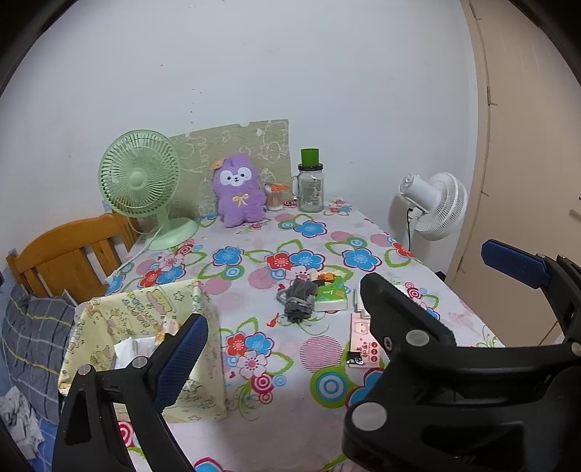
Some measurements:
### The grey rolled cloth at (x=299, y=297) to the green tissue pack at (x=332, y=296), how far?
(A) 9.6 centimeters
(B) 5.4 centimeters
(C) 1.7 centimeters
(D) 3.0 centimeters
B

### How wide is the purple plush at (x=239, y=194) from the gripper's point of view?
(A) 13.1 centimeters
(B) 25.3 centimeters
A

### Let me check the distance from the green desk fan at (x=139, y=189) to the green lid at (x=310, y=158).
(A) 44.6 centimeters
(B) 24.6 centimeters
A

